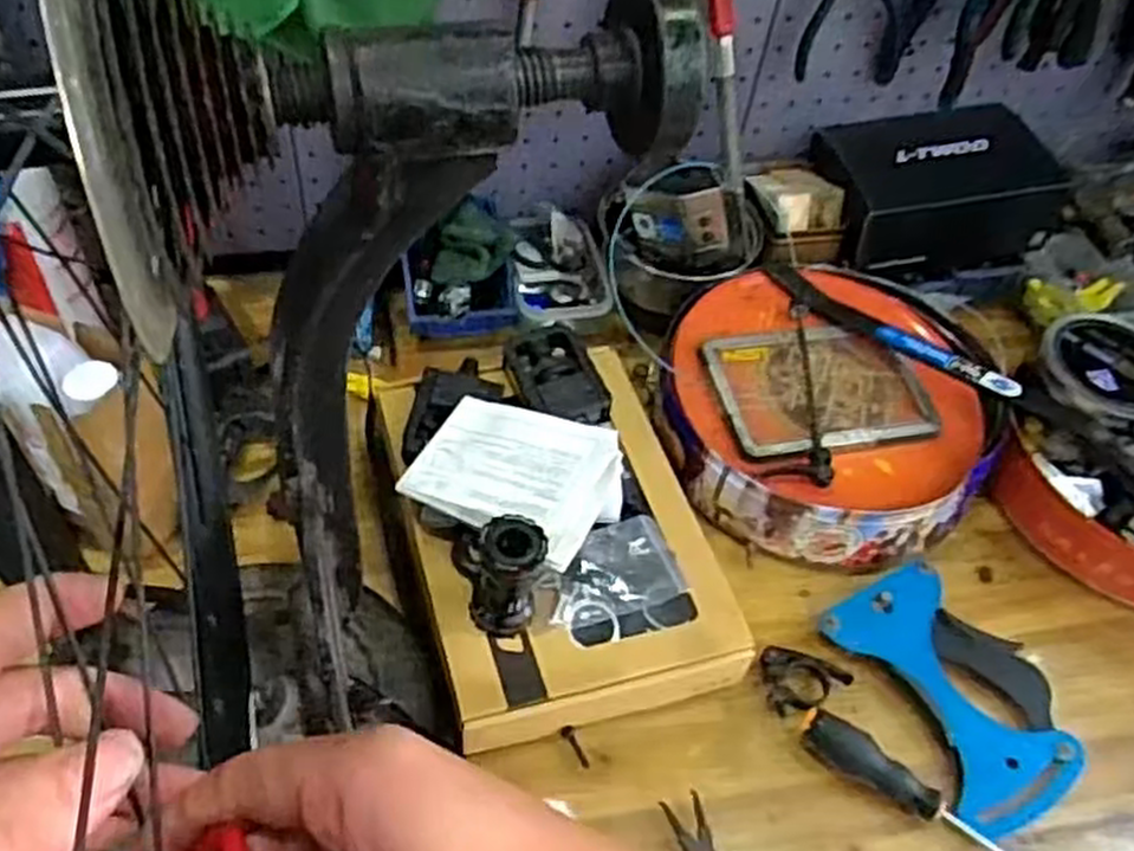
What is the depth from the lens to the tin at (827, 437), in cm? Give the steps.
Opposite edges: (658, 418), (998, 420)
Physical size across the line of sight ~ 30.4 cm
Apparent size = sqrt((998 - 658)**2 + (420 - 418)**2) = 340 px
Focal length ~ 930 px
Depth = focal length * physical size / apparent size = 930 * 30.4 / 340 = 83.2 cm
